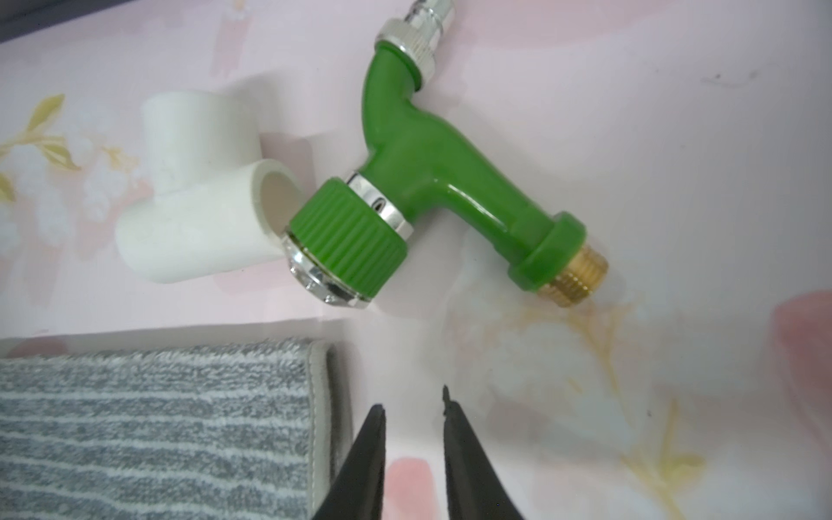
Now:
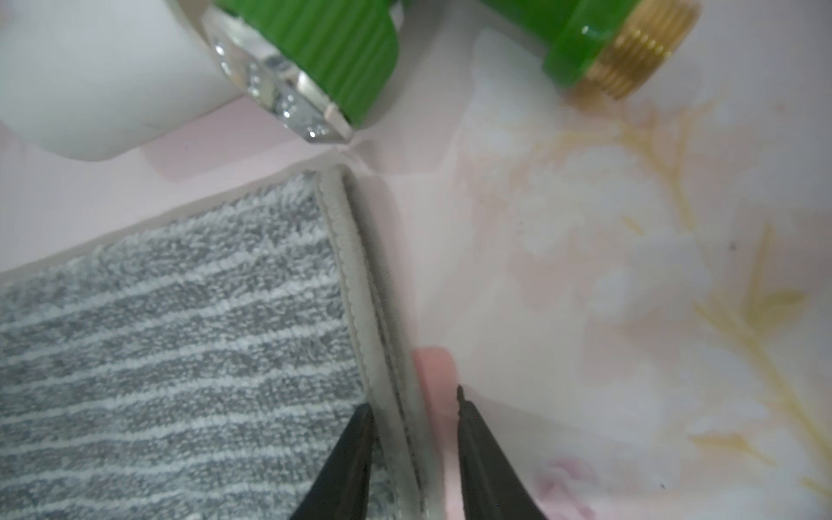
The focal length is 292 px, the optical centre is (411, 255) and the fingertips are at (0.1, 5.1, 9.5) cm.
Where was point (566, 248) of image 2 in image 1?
[523, 394]
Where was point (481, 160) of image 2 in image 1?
[464, 317]
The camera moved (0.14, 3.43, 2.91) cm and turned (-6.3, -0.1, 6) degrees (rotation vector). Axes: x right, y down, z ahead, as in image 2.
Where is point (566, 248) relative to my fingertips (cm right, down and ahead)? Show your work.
Match in image 1: (523, 394)
Lens distortion: small, but non-square pixels can throw off triangulation
Depth by eye ≈ 8.7 cm
Right of the camera = (x - centre x) * depth / focal length = (566 - 411) * 8.7 / 292 = 4.6 cm
Down from the camera = (y - centre y) * depth / focal length = (248 - 255) * 8.7 / 292 = -0.2 cm
From the fingertips = (right, down, depth) - fingertips = (4.6, -0.2, 8.7) - (0.1, 5.1, 9.5) = (4.5, -5.3, -0.8) cm
Is that point where the fingertips would close? no
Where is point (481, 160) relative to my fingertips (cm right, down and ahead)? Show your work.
Match in image 1: (464, 317)
Lens distortion: small, but non-square pixels can throw off triangulation
Depth by eye ≈ 8.8 cm
Right of the camera ≈ 2.1 cm
Down from the camera ≈ -2.7 cm
From the fingertips = (right, down, depth) - fingertips = (2.1, -2.7, 8.8) - (0.1, 5.1, 9.5) = (2.0, -7.8, -0.7) cm
Is that point where the fingertips would close? no
